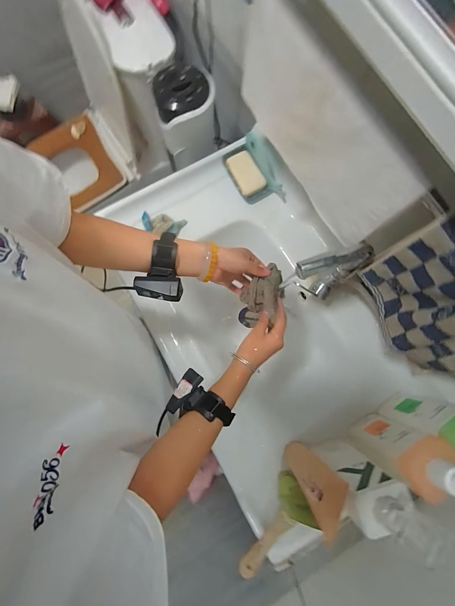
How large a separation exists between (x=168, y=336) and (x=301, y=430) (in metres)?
0.351

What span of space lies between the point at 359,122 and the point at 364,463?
483mm

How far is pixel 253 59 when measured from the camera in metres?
0.427

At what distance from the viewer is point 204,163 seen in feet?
2.176

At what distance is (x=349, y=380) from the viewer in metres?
0.619

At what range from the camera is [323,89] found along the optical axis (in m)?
0.357

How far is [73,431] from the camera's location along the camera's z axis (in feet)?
0.736

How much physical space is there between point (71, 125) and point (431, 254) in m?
1.336

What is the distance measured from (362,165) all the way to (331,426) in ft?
1.625

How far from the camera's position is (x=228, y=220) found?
671 mm

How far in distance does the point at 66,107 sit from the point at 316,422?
72.32 inches

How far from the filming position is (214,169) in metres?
0.661

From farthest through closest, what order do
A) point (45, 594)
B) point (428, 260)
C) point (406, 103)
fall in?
point (428, 260)
point (406, 103)
point (45, 594)

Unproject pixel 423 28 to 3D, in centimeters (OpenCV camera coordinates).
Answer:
(14.3, -20.0, 20.2)

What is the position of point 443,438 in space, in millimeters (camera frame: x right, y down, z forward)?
(310, 195, 397)

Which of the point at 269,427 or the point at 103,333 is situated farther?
the point at 269,427

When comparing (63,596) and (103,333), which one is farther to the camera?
(103,333)

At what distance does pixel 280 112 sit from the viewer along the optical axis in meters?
0.445

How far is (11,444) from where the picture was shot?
7.03 inches

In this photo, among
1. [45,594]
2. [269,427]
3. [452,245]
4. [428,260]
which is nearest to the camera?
[45,594]

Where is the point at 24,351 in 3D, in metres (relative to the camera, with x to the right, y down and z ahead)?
(-0.162, 0.039, 0.221)

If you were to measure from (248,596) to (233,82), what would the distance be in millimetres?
1154

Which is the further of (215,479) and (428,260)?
(215,479)
